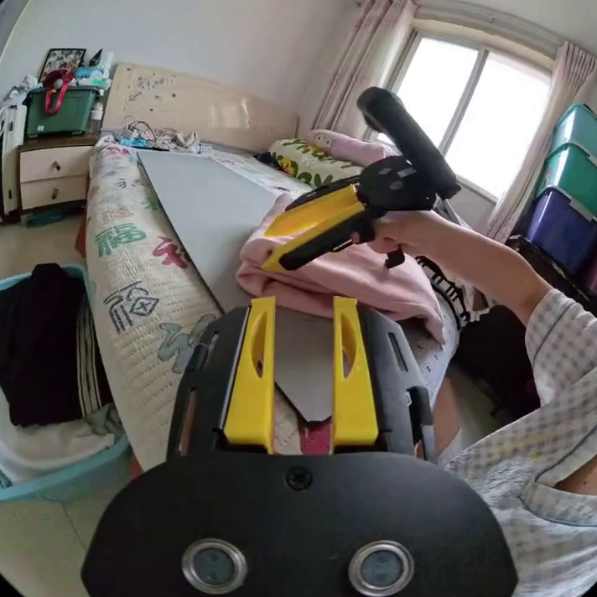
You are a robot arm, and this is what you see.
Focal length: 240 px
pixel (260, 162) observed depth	3051mm
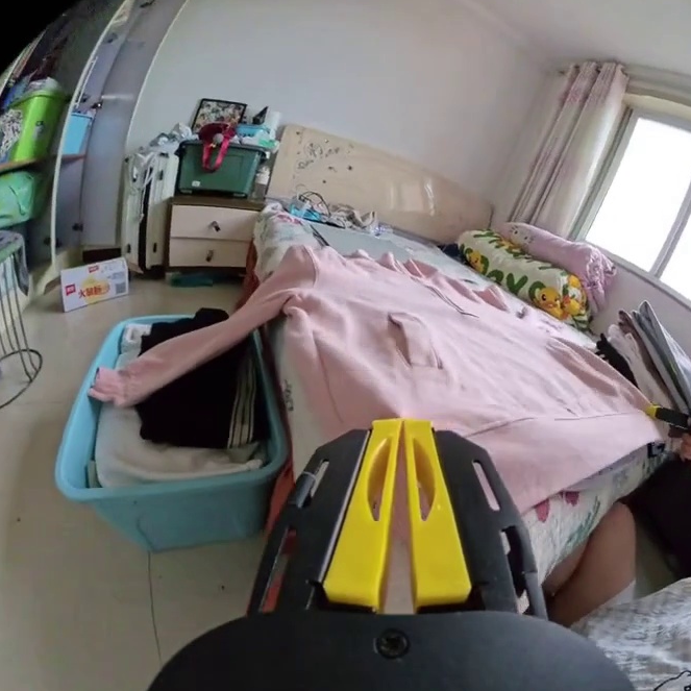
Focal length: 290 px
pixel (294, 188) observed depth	3380mm
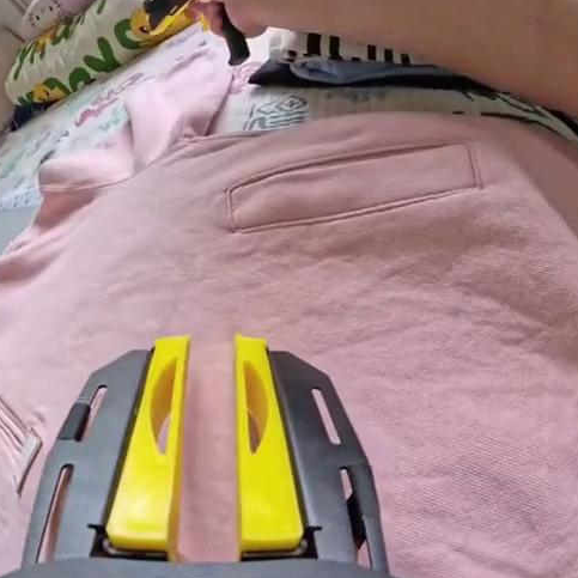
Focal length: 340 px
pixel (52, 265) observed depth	504mm
